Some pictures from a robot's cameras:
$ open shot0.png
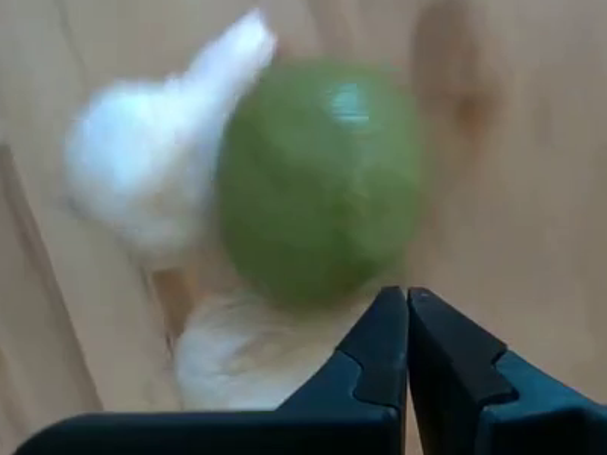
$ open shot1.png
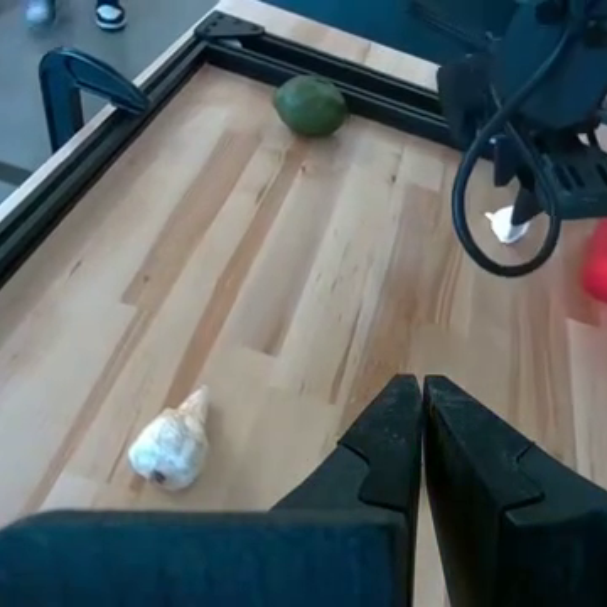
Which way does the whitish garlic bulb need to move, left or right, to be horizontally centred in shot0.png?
right

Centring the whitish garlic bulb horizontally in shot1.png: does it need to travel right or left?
right

